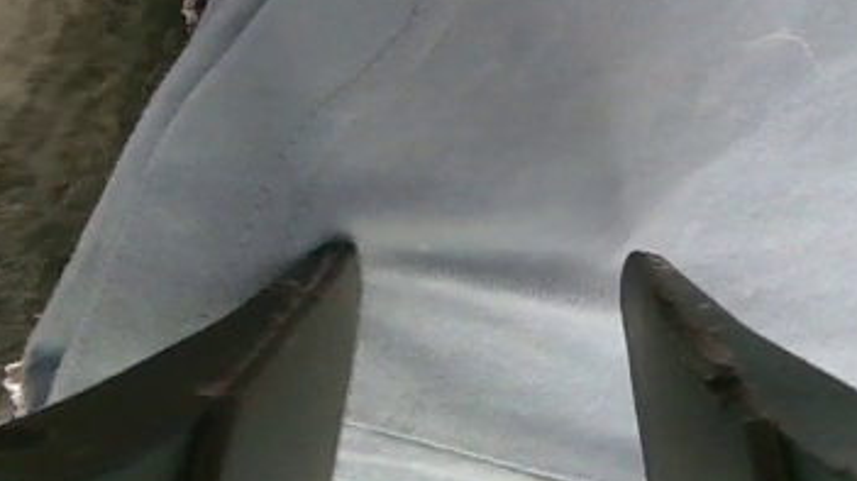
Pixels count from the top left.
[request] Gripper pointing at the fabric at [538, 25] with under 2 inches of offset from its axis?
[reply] Yep
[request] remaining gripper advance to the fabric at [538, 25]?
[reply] 16 millimeters
